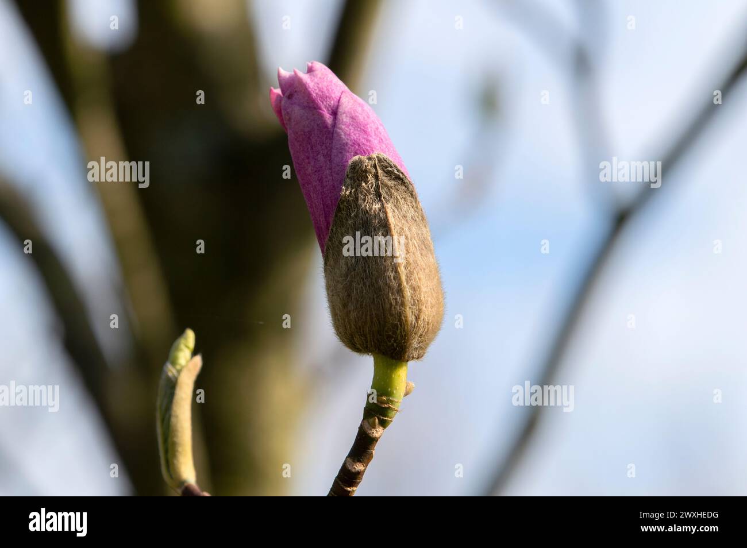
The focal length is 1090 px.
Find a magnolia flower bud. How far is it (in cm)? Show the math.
Location: (361, 216)
Edge pixels: (308, 66), (411, 358)
Size in pixels = √((411 − 308)² + (358 − 66)²) = 310 px
True size ≈ 7.6 cm
Distance = focal length × true size / size in pixels = 1090 × 7.6 / 310 = 26.7 cm
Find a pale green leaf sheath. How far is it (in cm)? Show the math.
Location: (177, 413)
Edge pixels: (174, 489), (184, 331)
Size in pixels = √((184 − 174)² + (489 − 331)²) = 158 px
True size ≈ 3.6 cm
Distance = focal length × true size / size in pixels = 1090 × 3.6 / 158 = 24.8 cm
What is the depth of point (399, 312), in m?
0.26
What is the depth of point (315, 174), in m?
0.28
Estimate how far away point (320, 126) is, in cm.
27.5
